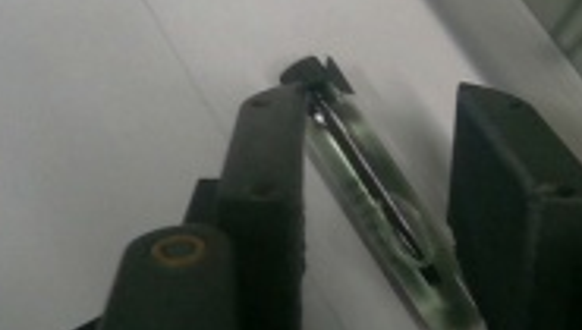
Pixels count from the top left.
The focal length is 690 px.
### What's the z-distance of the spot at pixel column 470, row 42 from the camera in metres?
0.122 m

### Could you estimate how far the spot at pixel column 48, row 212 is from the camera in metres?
0.129 m

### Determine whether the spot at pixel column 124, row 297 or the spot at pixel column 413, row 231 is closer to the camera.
the spot at pixel column 124, row 297

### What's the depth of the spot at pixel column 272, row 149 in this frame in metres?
0.082 m

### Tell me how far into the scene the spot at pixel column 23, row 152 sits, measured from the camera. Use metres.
0.131 m

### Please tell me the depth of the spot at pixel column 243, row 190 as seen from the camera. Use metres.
0.074 m

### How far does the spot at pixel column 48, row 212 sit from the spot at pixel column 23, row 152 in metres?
0.013 m

